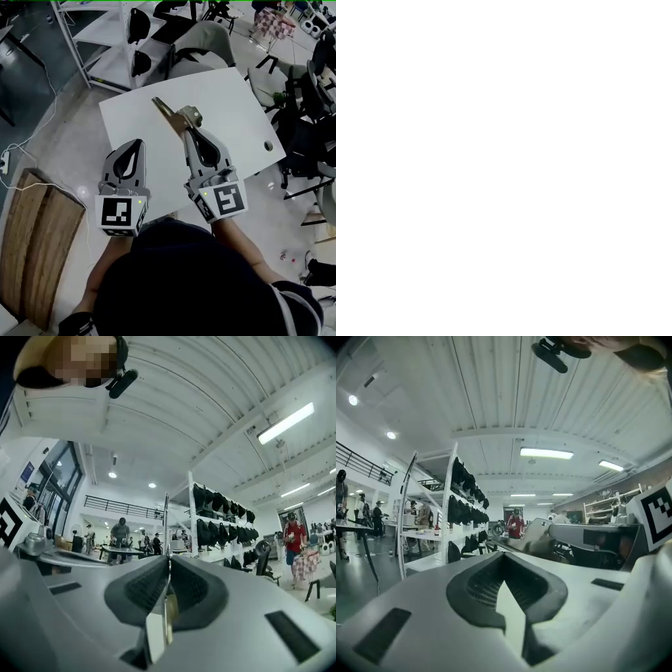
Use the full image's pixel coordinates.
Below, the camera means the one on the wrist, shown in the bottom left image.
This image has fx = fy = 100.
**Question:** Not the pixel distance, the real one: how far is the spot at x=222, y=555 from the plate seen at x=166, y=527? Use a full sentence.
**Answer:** In the real scene, the spot at x=222, y=555 and the plate seen at x=166, y=527 are separated by 0.82 m, point to point.

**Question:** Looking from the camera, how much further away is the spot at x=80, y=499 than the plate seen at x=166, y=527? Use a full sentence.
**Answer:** Taking the plate seen at x=166, y=527 as the reference, the spot at x=80, y=499 is farther away by 3.50 m.

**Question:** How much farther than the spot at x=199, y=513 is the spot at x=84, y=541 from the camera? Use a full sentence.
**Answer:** With the spot at x=199, y=513 set to zero depth, the spot at x=84, y=541 sits at 2.94 m.

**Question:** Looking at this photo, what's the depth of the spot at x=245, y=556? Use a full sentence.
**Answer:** The estimated depth of the spot at x=245, y=556 from the camera is 1.24 m.

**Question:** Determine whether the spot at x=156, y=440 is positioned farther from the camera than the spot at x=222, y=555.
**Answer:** yes

